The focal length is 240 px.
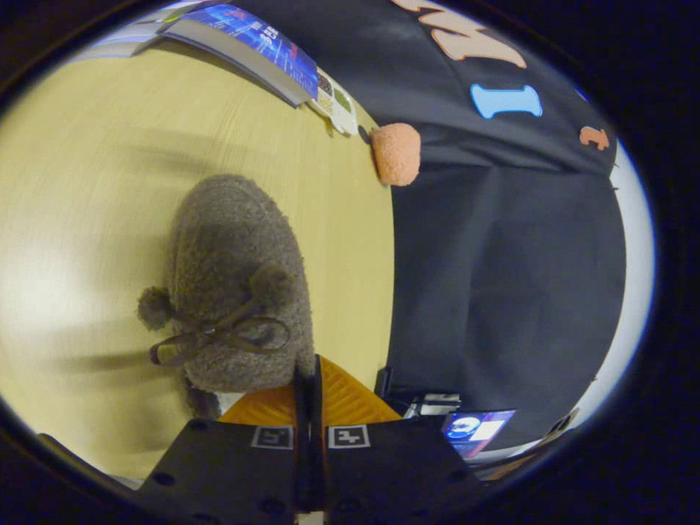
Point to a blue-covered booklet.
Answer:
(258, 41)

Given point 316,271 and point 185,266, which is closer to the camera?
point 185,266

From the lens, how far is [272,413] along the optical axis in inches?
2.97

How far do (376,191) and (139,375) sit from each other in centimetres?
50.5

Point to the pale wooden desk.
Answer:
(79, 218)

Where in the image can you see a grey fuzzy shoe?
(235, 281)

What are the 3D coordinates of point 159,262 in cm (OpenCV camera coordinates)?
(-12.3, -0.1, 12.0)

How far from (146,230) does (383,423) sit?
17.9 cm

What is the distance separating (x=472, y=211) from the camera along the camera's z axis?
855 millimetres

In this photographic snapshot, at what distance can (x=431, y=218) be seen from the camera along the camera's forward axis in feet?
3.020

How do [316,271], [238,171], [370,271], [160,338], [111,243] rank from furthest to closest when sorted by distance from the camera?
[370,271] → [316,271] → [238,171] → [160,338] → [111,243]

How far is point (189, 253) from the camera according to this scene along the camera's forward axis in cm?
9.4

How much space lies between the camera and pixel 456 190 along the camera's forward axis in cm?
87.0

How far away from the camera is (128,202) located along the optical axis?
10.1 cm

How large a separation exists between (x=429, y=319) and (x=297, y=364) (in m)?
0.938

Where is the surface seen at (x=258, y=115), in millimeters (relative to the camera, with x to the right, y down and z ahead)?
(-97, -201, 215)

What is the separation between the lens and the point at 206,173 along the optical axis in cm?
15.8

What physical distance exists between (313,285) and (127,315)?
19.7 cm

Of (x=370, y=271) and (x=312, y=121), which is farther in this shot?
(x=370, y=271)

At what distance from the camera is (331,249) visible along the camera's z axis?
0.307m
